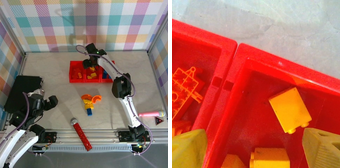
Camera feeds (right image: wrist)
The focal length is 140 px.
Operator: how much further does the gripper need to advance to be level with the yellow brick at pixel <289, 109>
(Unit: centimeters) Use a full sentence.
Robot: Depth-wise, along the approach, the yellow brick at pixel <289, 109> lies in front of the fingers by 5.0 centimeters.
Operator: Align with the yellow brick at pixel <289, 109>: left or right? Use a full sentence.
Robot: Measured against the claw, the yellow brick at pixel <289, 109> lies right.
